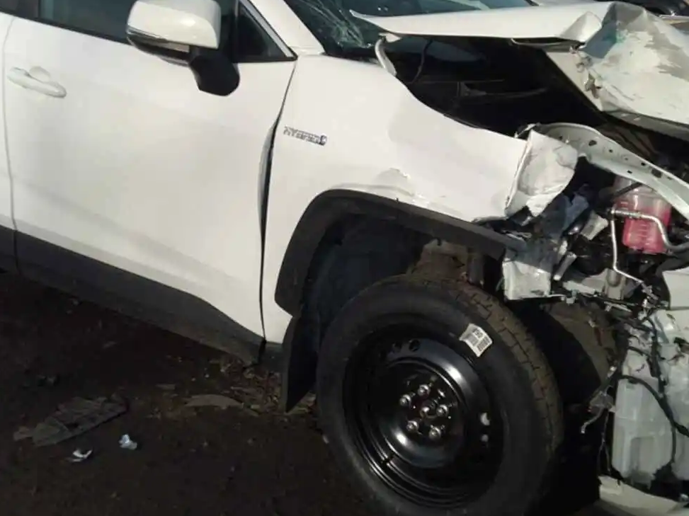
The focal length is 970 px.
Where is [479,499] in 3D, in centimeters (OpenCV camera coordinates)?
(39, 70, 284)

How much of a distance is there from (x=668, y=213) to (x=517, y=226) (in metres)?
0.41

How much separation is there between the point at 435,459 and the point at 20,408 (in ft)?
5.43

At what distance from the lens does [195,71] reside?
3057mm

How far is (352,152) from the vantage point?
9.33ft

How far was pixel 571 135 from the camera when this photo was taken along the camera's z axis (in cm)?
271

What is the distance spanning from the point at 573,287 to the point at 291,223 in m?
0.88

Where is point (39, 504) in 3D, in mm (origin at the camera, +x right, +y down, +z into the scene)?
(-971, 782, 3119)

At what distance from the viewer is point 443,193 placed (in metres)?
2.69

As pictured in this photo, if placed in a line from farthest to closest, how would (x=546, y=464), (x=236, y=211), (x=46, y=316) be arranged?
(x=46, y=316), (x=236, y=211), (x=546, y=464)

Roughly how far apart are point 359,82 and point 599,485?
1401 mm

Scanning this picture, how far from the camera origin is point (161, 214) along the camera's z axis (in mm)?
3295

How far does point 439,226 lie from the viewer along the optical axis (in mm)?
2702

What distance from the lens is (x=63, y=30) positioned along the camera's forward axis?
11.4 ft

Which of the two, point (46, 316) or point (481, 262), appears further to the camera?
point (46, 316)

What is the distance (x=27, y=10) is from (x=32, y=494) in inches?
68.9

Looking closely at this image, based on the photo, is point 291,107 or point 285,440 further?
point 285,440

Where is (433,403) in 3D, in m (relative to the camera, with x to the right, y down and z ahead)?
(0.27, 0.44, 2.92)

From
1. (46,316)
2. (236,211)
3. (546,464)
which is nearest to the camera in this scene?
(546,464)

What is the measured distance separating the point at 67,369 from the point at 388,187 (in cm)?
185

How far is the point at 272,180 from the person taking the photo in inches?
119

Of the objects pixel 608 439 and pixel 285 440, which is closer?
pixel 608 439

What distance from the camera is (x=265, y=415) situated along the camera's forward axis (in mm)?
3696
